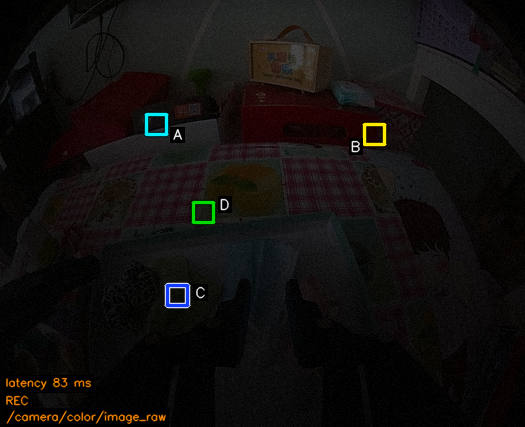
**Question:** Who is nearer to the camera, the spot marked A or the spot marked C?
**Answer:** spot marked C

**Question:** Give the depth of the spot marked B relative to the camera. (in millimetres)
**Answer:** 397

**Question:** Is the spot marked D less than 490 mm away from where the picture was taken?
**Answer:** yep

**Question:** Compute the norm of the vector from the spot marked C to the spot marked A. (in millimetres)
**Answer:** 362

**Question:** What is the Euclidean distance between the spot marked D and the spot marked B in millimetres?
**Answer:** 425

